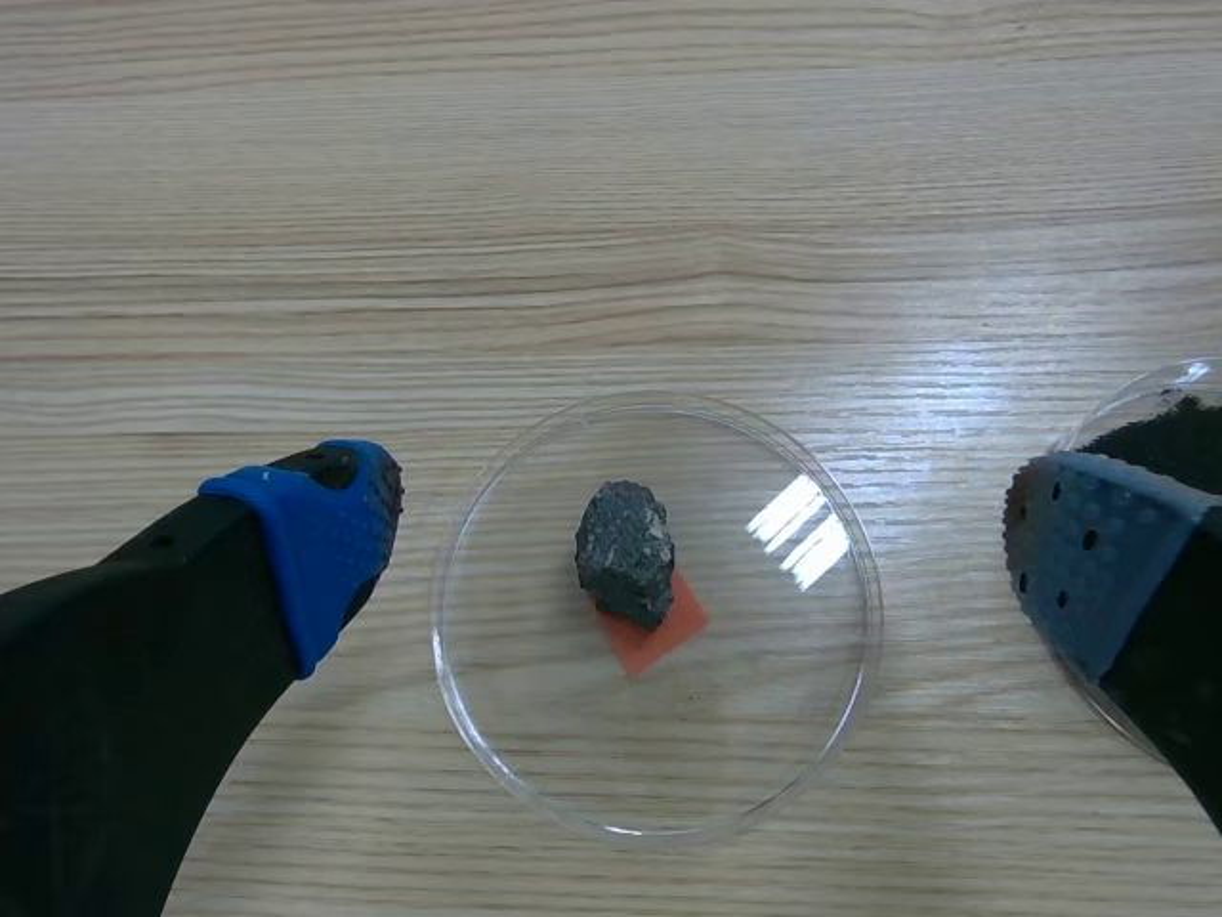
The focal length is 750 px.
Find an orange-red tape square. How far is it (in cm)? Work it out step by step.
Location: (673, 627)
Edge pixels: (612, 647), (700, 601)
Apparent size = sqrt((700 - 612)**2 + (647 - 601)**2) = 99 px
True size ~ 2.2 cm
Distance = focal length * true size / apparent size = 750 * 2.2 / 99 = 16.7 cm
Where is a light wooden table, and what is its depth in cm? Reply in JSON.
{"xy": [575, 155], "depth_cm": 21.3}
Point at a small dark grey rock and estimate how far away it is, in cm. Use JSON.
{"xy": [629, 551], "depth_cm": 15.1}
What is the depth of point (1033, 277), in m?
0.19
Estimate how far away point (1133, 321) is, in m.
0.19
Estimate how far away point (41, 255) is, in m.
0.21
